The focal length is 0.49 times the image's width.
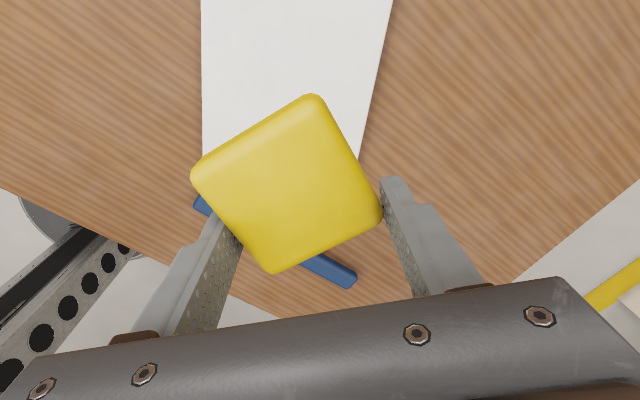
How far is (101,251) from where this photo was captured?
0.966 m

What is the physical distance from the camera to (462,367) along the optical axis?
5.0 centimetres

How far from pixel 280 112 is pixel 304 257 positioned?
0.201 ft

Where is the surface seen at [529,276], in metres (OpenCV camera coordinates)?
(1.042, 0.381, 1.606)

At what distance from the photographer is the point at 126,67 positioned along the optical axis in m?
0.414

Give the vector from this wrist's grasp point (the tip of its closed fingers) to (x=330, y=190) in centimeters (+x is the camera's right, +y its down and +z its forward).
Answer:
(0.9, -0.8, -2.9)

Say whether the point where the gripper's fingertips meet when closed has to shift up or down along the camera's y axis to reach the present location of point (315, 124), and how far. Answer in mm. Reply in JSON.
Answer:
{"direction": "up", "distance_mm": 31}

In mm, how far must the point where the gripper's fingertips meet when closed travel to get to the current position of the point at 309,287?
465

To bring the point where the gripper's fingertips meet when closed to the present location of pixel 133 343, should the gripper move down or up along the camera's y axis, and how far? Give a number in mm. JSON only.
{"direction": "down", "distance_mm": 25}

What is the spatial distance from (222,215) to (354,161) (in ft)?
0.185

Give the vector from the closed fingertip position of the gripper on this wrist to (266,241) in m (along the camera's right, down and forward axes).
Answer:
(-0.017, 0.013, -0.018)

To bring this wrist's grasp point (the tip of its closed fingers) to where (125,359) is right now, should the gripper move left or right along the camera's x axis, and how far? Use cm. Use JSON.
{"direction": "left", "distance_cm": 3.4}

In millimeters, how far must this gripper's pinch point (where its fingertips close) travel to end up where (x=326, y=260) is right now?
401

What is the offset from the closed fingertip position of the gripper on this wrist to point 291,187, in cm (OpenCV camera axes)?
(-0.6, -0.9, -2.9)

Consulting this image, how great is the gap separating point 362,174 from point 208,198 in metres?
0.061

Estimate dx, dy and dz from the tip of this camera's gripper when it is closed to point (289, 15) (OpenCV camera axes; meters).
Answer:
(-0.031, -0.221, 0.226)

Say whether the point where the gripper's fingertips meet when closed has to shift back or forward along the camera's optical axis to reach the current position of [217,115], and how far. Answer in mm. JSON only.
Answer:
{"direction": "forward", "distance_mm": 278}

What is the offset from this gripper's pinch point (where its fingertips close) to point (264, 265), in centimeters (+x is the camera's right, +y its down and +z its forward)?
(-1.9, 2.4, -1.2)

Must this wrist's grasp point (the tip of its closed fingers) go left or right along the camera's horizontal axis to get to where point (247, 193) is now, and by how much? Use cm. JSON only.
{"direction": "left", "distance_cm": 2.3}

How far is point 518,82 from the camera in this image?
0.431 m
